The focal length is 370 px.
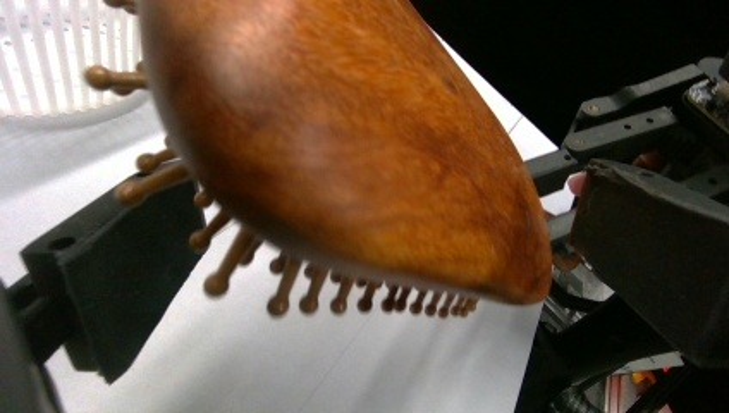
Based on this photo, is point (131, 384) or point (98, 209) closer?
point (98, 209)

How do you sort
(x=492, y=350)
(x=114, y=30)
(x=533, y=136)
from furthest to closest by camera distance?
(x=533, y=136) → (x=492, y=350) → (x=114, y=30)

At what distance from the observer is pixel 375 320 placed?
8.66 inches

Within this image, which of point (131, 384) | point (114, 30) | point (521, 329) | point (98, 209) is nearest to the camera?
point (98, 209)

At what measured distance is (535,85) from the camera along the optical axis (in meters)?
0.681

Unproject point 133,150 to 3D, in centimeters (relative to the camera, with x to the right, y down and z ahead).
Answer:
(-12.6, -3.1, 20.2)

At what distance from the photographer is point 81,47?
0.165m

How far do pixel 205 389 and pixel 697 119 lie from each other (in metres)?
0.241

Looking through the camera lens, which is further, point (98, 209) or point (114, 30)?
point (114, 30)

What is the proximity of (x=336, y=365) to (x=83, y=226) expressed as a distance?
15.9cm

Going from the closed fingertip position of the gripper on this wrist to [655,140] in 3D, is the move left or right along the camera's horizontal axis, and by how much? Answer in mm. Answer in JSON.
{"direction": "right", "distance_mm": 127}

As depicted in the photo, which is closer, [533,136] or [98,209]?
[98,209]

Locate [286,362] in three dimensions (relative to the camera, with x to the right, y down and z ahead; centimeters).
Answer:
(-3.9, 7.6, 18.3)

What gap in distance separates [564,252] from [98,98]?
9.26 inches

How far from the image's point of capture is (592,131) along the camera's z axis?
0.546 feet

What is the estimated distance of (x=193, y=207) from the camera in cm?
8.1

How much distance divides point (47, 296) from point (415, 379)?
0.638ft

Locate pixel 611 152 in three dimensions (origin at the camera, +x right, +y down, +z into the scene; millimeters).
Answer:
(110, -24, 165)

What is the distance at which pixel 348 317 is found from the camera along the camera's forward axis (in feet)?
0.698

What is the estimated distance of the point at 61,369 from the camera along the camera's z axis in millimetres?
142

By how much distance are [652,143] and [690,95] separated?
0.078ft

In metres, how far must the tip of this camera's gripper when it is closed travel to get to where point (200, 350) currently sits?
0.121

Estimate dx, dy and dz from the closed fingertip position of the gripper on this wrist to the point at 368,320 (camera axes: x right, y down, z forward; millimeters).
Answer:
(-2, 71, 110)

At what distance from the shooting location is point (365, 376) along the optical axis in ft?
0.654

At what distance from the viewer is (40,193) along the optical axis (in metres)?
0.169

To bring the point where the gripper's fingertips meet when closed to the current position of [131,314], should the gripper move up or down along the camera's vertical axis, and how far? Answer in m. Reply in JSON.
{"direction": "down", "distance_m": 0.024}
